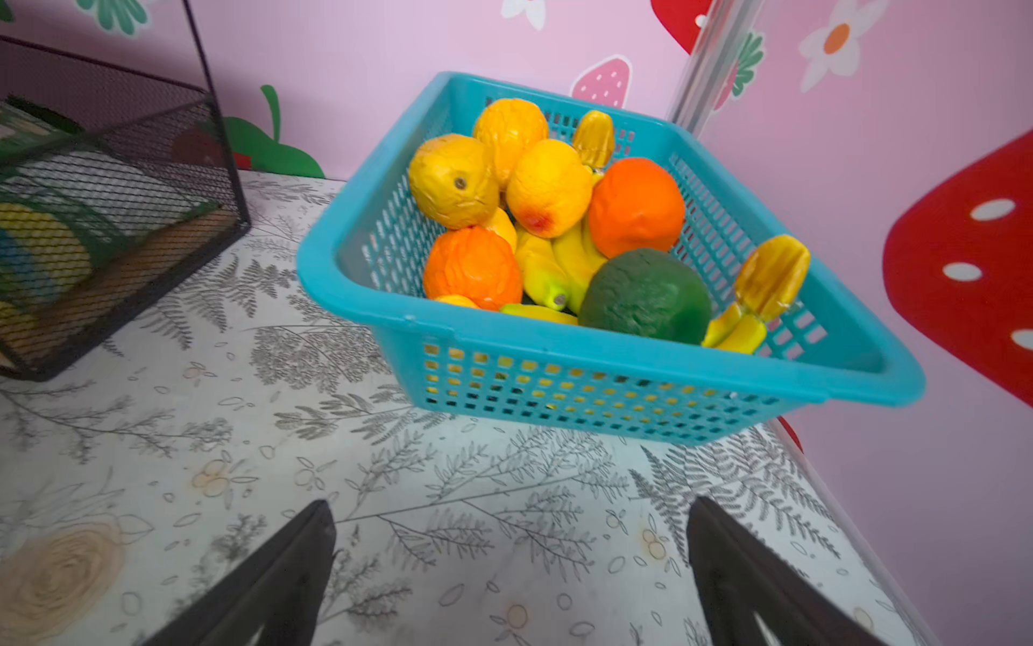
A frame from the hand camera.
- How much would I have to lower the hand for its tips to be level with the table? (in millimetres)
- 92 millimetres.
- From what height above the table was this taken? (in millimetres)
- 191 millimetres.
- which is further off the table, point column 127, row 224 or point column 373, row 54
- Point column 373, row 54.
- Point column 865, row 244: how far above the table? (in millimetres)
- 102 millimetres.
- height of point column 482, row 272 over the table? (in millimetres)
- 62 millimetres.
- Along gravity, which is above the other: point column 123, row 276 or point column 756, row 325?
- Point column 756, row 325.
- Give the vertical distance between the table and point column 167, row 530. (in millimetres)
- 0 millimetres.
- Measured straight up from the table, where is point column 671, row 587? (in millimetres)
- 0 millimetres.
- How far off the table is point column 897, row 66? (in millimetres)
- 193 millimetres.
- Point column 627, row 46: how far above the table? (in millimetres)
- 155 millimetres.
